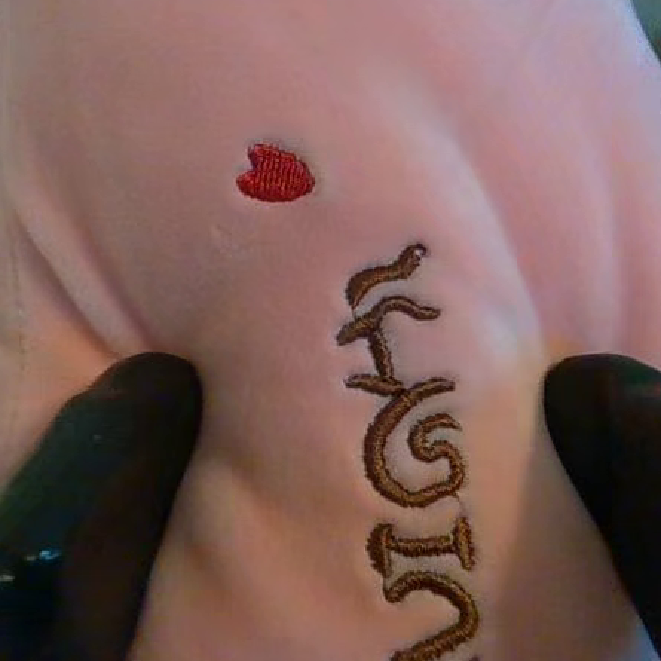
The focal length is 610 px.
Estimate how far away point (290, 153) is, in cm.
8.8
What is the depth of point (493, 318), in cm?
8.9
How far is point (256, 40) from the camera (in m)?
0.090
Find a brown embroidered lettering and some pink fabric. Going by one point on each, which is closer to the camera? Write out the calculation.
Brown embroidered lettering: at (383, 542), depth: about 7.8 cm
Pink fabric: at (490, 119), depth: about 10.0 cm
Compare the depths: 7.8 < 10.0
Closer: brown embroidered lettering
